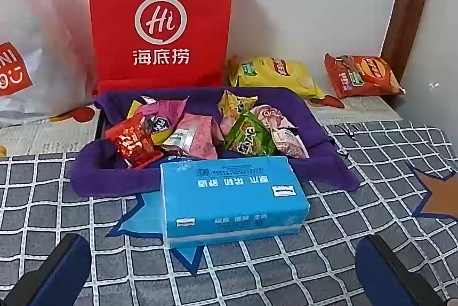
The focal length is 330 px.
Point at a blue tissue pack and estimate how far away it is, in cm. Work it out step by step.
Location: (215, 201)
Edges: (163, 205), (305, 196)
Span in the image = sqrt((305 - 163)**2 + (205 - 196)**2) = 142 px
True span ~ 15.2 cm
Distance = focal length * true span / span in the image = 330 * 15.2 / 142 = 35.3 cm
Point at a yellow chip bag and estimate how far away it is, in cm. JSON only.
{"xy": [259, 71], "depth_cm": 61.9}
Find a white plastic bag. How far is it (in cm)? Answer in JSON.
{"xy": [2, 44], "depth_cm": 39.5}
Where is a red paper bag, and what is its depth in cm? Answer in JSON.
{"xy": [159, 1], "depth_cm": 47.1}
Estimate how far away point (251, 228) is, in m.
0.347
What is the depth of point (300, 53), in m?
0.717
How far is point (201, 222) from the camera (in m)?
0.321
